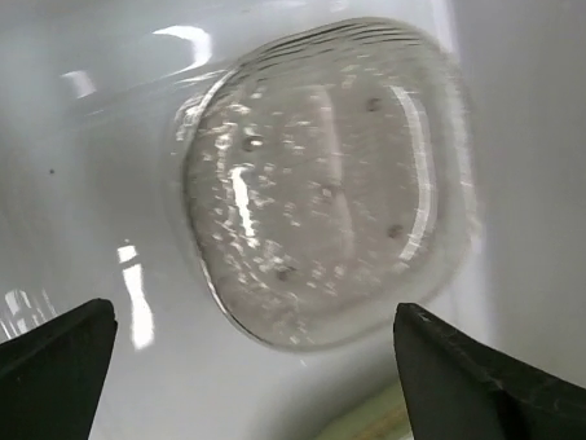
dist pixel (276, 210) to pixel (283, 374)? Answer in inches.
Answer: 3.6in
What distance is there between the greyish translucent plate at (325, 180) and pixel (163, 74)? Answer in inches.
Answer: 3.5in
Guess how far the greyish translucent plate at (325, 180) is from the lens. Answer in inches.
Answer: 9.9in
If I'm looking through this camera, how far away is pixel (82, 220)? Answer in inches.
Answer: 8.4in
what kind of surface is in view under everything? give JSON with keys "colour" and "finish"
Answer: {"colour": "light grey-white", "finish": "smooth and glossy"}
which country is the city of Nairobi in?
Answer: Nairobi is in Kenya.
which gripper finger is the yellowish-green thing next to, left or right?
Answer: the right one
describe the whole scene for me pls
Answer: A clear plastic dish or lid with rounded corners rests on a shiny pale surface, with bright reflections around it. Two dark gripper fingers reach in from the bottom corners. Part of a yellowish-green object shows at the bottom edge, near the right finger.
